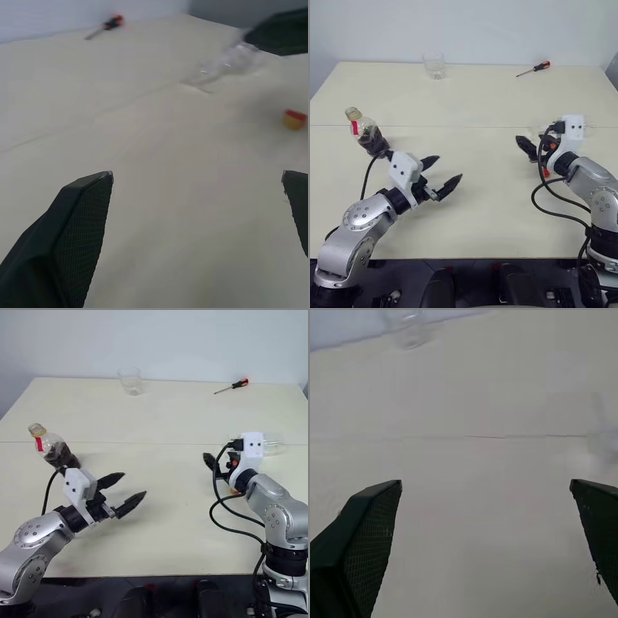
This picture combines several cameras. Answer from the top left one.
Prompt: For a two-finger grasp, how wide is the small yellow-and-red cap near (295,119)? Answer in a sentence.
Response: A grasp on the small yellow-and-red cap near (295,119) requires a jaw opening of about 1.1 in.

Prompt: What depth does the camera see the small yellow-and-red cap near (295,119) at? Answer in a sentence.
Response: The small yellow-and-red cap near (295,119) has a depth from the camera of 12.2 in.

